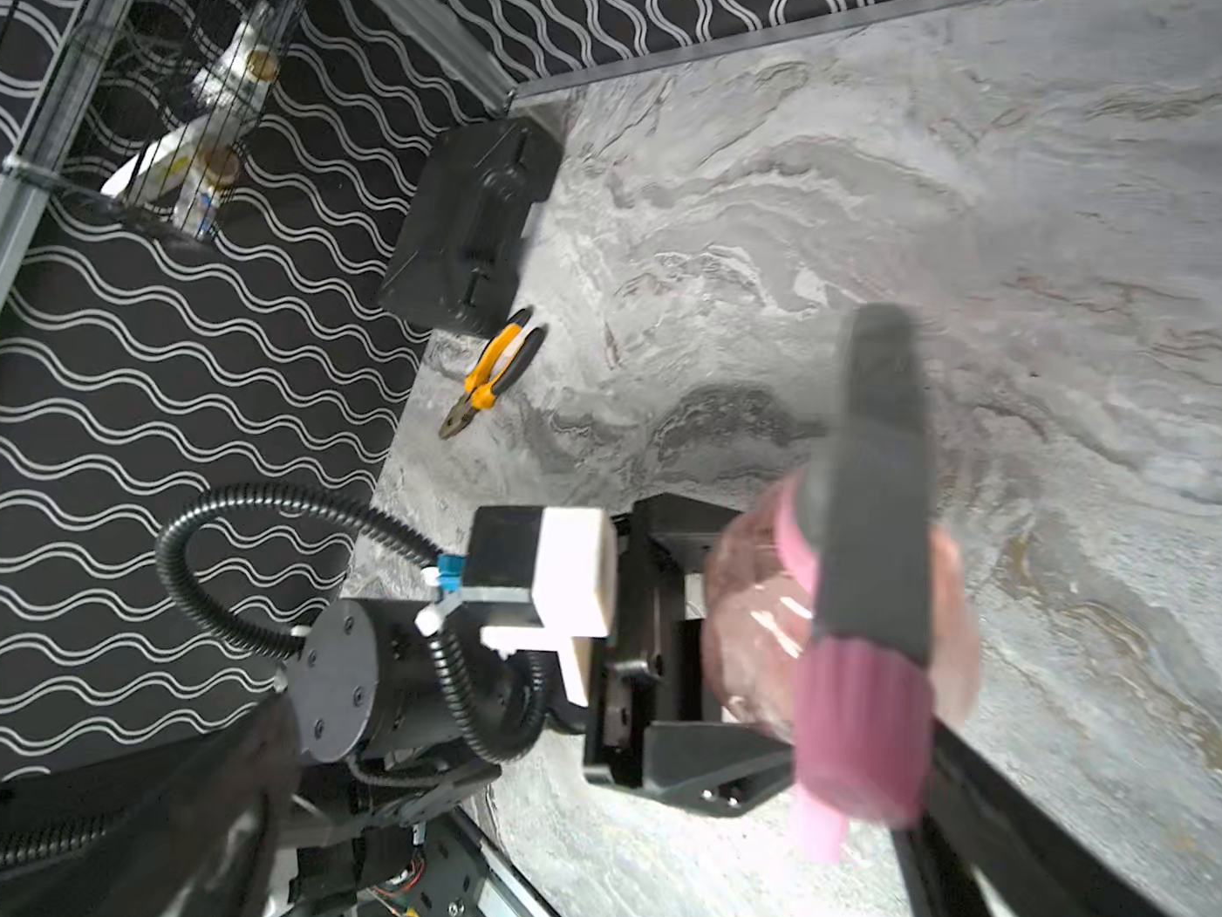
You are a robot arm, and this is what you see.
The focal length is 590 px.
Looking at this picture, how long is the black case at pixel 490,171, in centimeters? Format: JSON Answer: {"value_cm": 23.7}
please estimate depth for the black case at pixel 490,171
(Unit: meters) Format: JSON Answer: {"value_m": 0.661}
